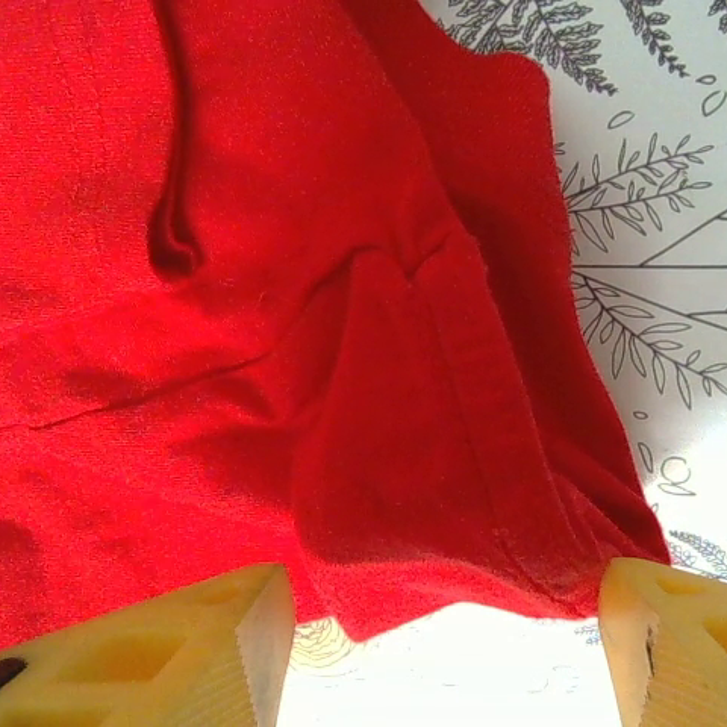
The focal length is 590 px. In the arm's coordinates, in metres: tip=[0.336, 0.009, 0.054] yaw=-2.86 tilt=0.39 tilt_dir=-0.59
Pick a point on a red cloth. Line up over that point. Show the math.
Red cloth: pixel (264, 317)
Going straight down, the gripper lands at: (456, 567)
Error right in the image ~ -0.042 m
Error up in the image ~ 0.041 m
Image right, in the arm's axes = (cos(yaw), sin(yaw)) = (cos(-2.86), sin(-2.86)) = (-0.961, -0.278)
Image up, in the arm's axes = (-sin(yaw), cos(yaw)) = (0.278, -0.961)
Move = error right * image right + error up * image up = -0.042 * (-0.961, -0.278) + 0.041 * (0.278, -0.961) = (0.052, -0.028) m
Goal = tip + move = (0.336, 0.009) + (0.052, -0.028) = (0.388, -0.019) m
Length of the move = sqrt(0.052**2 + (-0.028)**2) = 0.059 m
Already lined up (within 0.02 m)? 0.059 >= 0.02, so no
